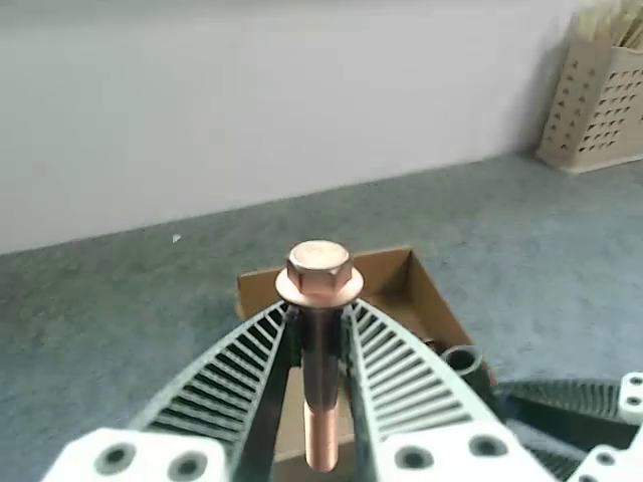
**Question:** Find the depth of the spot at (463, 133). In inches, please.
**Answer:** approx. 22.1 inches

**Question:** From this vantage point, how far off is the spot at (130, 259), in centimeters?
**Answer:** approx. 43.5 centimeters

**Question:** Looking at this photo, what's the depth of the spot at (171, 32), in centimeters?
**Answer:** approx. 37.4 centimeters

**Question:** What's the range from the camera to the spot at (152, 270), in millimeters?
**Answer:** approx. 425 millimeters

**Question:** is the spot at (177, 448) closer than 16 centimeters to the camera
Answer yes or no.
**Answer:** yes

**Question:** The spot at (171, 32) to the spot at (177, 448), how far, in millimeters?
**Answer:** approx. 376 millimeters

